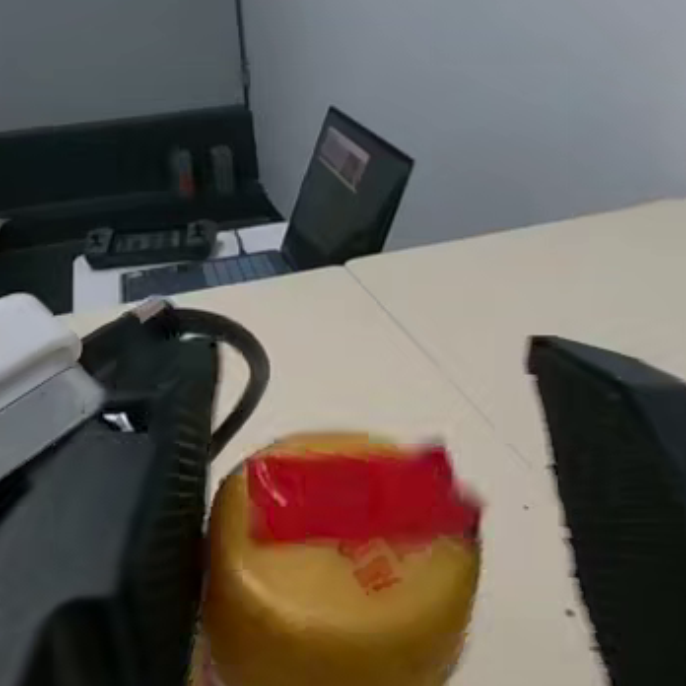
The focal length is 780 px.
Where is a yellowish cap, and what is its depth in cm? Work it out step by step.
Location: (338, 600)
Endpoints: (208, 586), (454, 664)
Size in the image = sqrt((454 - 208)^2 + (664 - 586)^2) = 258 px
Physical size ≈ 2.8 cm
Depth = focal length * physical size / size in the image = 780 * 2.8 / 258 = 8.5 cm
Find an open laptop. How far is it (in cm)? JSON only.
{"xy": [345, 188], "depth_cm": 95.4}
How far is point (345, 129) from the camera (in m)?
0.976
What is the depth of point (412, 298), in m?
0.663
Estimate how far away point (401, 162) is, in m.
0.868
